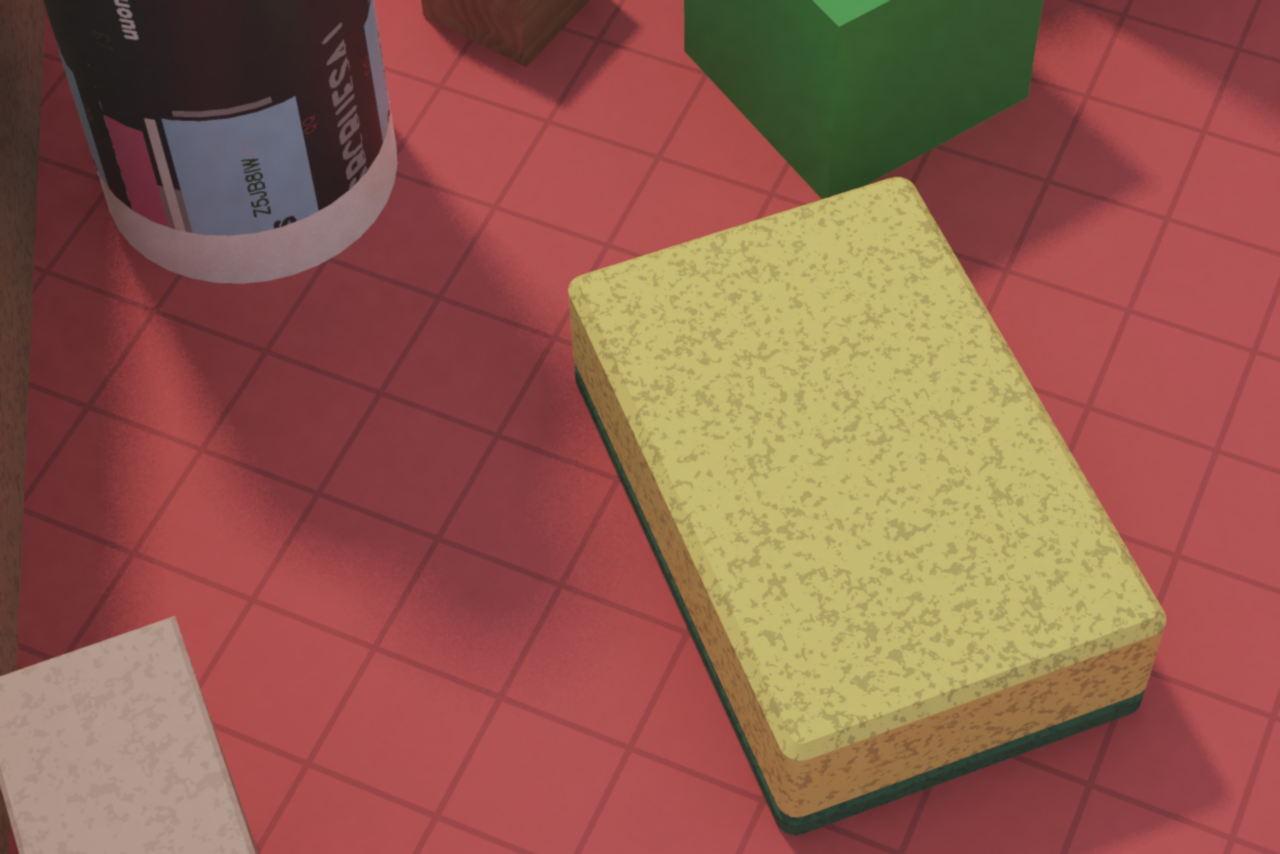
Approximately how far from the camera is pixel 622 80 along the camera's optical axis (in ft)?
1.673

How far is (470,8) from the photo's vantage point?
509 mm

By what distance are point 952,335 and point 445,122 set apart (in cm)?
12.8

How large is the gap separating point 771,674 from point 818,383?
58mm

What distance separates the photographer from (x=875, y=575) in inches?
15.94

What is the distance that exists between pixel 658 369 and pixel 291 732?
9.0 cm

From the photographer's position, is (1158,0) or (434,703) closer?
(434,703)

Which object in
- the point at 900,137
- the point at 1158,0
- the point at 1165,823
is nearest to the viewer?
the point at 1165,823

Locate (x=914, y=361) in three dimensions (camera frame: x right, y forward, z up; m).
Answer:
(0.048, 0.430, 0.011)

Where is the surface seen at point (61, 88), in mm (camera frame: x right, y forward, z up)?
(-121, 512, 71)

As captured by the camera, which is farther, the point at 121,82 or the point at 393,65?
the point at 393,65

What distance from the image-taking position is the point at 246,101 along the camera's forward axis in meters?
0.440

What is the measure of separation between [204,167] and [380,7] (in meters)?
0.086

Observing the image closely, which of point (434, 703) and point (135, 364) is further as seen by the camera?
point (135, 364)

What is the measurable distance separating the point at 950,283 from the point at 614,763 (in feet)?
0.343

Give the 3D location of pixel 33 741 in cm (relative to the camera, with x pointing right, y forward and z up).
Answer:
(-8.5, 34.5, -4.4)

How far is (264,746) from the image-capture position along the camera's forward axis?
42.4cm

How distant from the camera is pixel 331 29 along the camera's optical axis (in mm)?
442

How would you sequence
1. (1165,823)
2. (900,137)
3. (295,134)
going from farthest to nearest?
(900,137)
(295,134)
(1165,823)

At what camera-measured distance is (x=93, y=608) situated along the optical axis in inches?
17.34

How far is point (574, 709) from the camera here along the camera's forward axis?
16.79 inches

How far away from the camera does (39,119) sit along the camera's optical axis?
0.506 meters

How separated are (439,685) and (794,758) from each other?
0.240 feet
